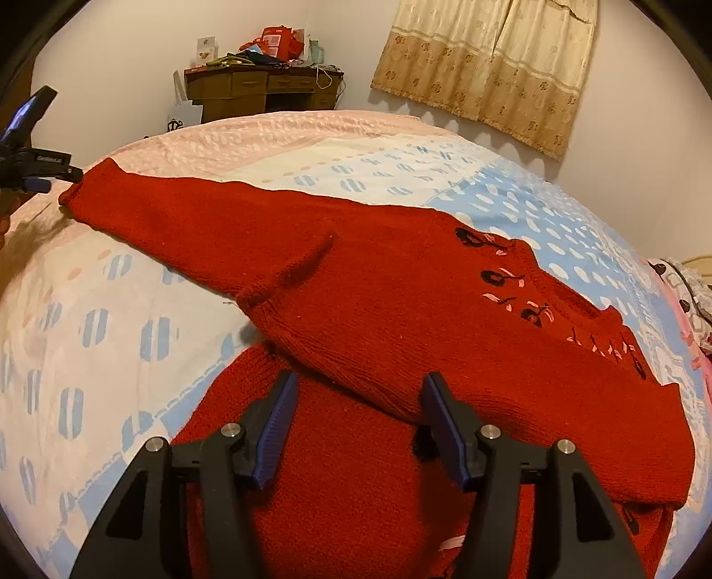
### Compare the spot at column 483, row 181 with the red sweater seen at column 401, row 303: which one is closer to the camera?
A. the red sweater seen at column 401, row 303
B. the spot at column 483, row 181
A.

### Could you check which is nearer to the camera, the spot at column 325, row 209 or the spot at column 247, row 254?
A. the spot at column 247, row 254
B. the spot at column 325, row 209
A.

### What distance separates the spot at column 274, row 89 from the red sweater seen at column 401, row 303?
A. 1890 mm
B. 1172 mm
A.

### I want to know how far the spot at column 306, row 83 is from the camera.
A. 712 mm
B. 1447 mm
B.

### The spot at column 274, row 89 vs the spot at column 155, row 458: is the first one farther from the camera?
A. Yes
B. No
A.

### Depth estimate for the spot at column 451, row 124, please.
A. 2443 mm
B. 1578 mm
B.

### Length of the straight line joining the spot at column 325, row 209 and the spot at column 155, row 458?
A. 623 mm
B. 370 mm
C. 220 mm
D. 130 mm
C.

